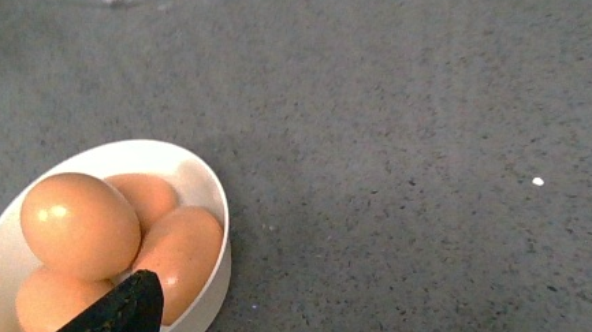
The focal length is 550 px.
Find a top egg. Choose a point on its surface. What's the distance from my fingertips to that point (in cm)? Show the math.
Where the fingertips would meet: pixel (369, 288), depth ≈ 10.0 cm
Top egg: pixel (81, 227), depth ≈ 21.6 cm
Ahead = object depth - fingertip depth = 21.6 - 10.0 = 11.6 cm
Right of the fingertips ≈ -10.5 cm
Down from the fingertips ≈ 0.2 cm
Total distance = sqrt(ahead^2 + right^2 + down^2) = sqrt(11.6^2 + (-10.5)^2 + 0.2^2) = 15.6 cm
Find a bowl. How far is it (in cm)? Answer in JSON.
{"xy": [4, 261], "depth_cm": 25.1}
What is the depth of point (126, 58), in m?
0.399
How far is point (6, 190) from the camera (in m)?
0.333
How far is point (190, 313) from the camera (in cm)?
21.7
